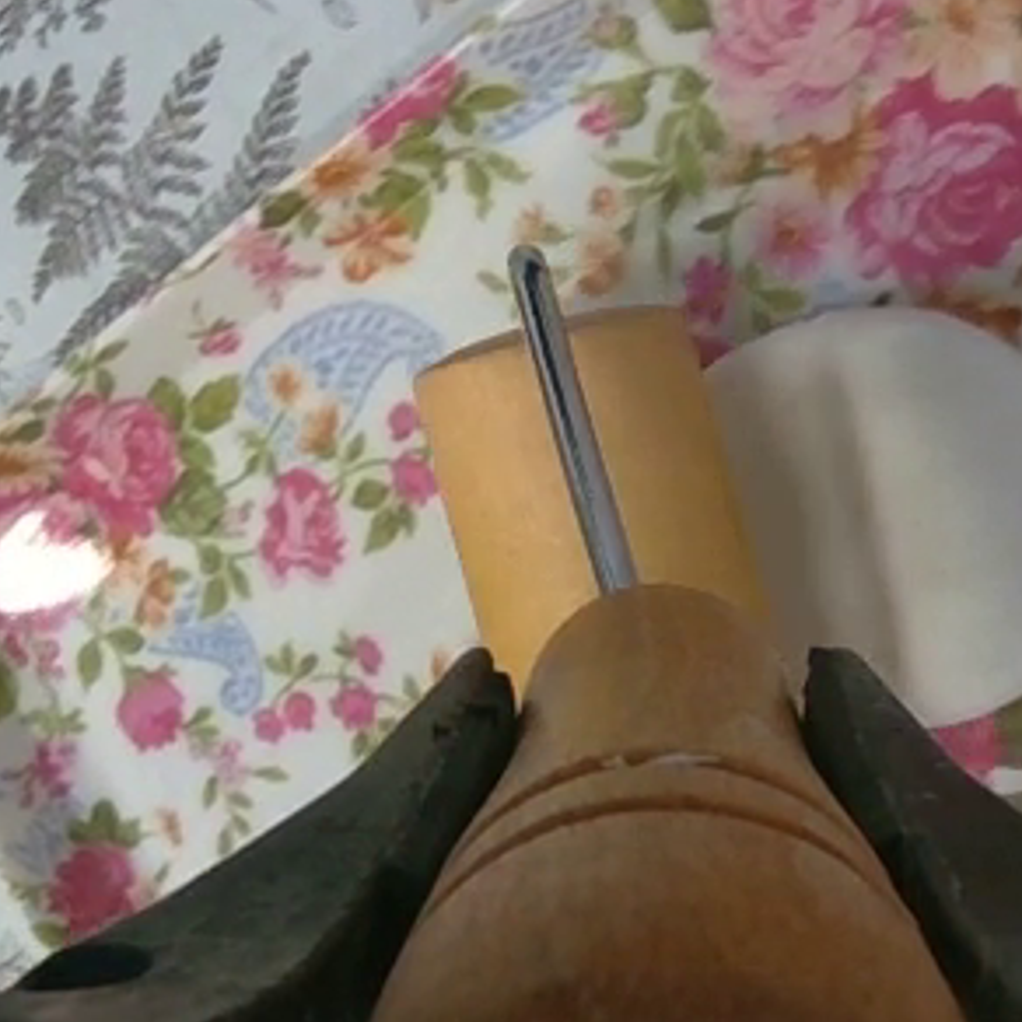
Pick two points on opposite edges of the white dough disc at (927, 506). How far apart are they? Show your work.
Physical size: about 6.4 cm
Edge pixels: (867, 309), (990, 711)
Size in the image = sqrt((990 - 867)^2 + (711 - 309)^2) = 420 px
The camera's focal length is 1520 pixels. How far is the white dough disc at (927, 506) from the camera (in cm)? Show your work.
Depth = focal length * physical size / size in the image = 1520 * 6.4 / 420 = 23.2 cm
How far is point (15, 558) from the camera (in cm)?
29.1
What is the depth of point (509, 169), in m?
0.24
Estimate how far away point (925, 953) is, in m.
0.08
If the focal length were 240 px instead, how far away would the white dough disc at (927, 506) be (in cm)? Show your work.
Depth = focal length * physical size / size in the image = 240 * 6.4 / 420 = 3.7 cm
